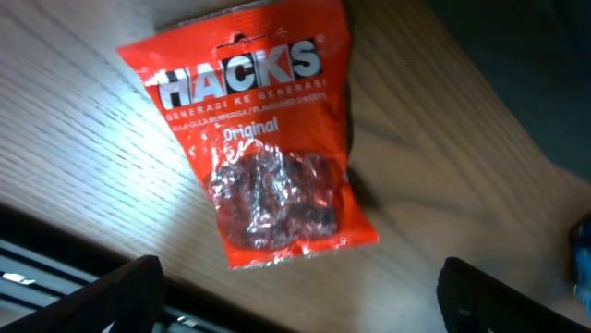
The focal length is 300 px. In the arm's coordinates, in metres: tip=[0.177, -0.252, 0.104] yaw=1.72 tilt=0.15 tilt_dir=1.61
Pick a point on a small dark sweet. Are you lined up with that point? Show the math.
Small dark sweet: pixel (271, 190)
Going straight down, the gripper lands at: (275, 160)
Error right in the image ≈ -0.003 m
Error up in the image ≈ -0.018 m
Image right, in the arm's axes = (cos(yaw), sin(yaw)) = (cos(1.72), sin(1.72)) = (-0.149, 0.989)
Image up, in the arm's axes = (-sin(yaw), cos(yaw)) = (-0.989, -0.149)
Move = error right × image right + error up × image up = -0.003 × (-0.149, 0.989) + (-0.018) × (-0.989, -0.149) = (0.018, 0.000) m
Target = tip + move = (0.177, -0.252) + (0.018, 0.000) = (0.195, -0.252) m
Length of the move = √(0.018² + 0.000²) = 0.018 m
Lined up (within 0.02 m)? 0.018 < 0.02, so yes
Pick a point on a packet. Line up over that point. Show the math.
Packet: pixel (241, 72)
Going straight down, the gripper lands at: (275, 160)
Error right in the image ≈ -0.015 m
Error up in the image ≈ 0.047 m
Image right, in the arm's axes = (cos(yaw), sin(yaw)) = (cos(1.72), sin(1.72)) = (-0.149, 0.989)
Image up, in the arm's axes = (-sin(yaw), cos(yaw)) = (-0.989, -0.149)
Move = error right × image right + error up × image up = -0.015 × (-0.149, 0.989) + 0.047 × (-0.989, -0.149) = (-0.044, -0.022) m
Target = tip + move = (0.177, -0.252) + (-0.044, -0.022) = (0.133, -0.274) m
Length of the move = √((-0.044)² + (-0.022)²) = 0.049 m
Lined up before the move (within 0.02 m)? 0.049 ≥ 0.02, so no
